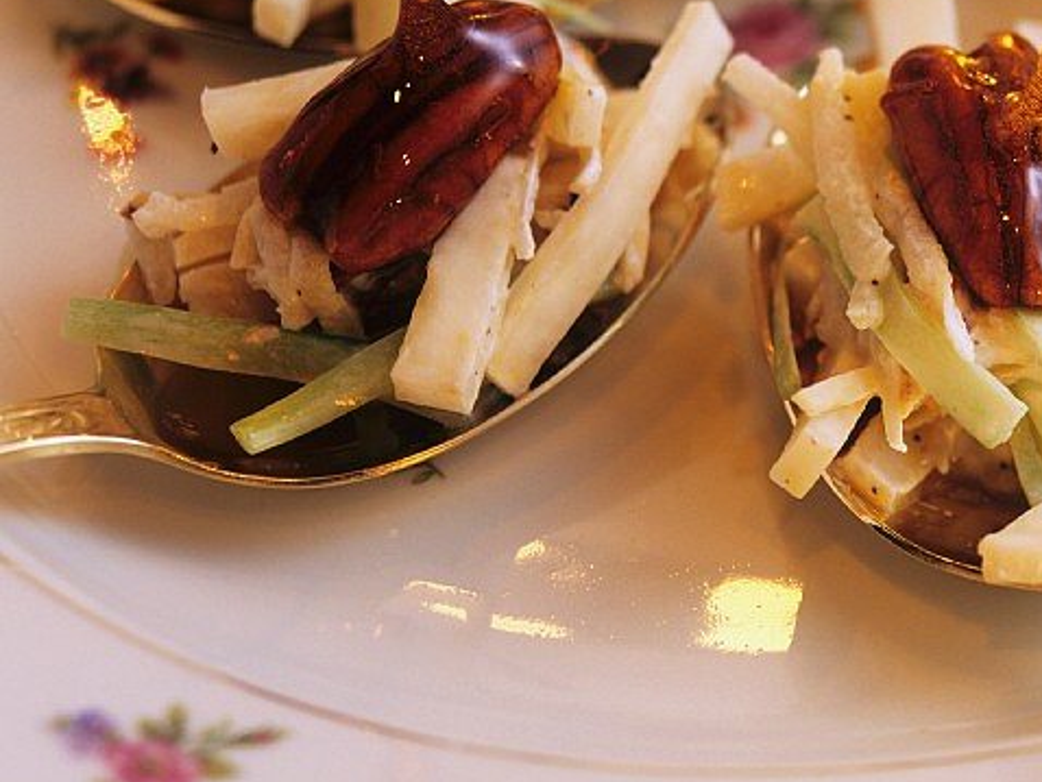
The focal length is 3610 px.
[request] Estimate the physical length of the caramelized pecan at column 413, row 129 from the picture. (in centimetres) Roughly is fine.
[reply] That's around 3 centimetres.
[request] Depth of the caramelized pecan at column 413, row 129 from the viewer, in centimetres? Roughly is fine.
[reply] About 32 centimetres from the camera.
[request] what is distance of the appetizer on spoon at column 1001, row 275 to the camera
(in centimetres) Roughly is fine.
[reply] Estimated at 32 centimetres.
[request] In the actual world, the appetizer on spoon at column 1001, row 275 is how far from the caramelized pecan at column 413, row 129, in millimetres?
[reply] 54 millimetres or so.
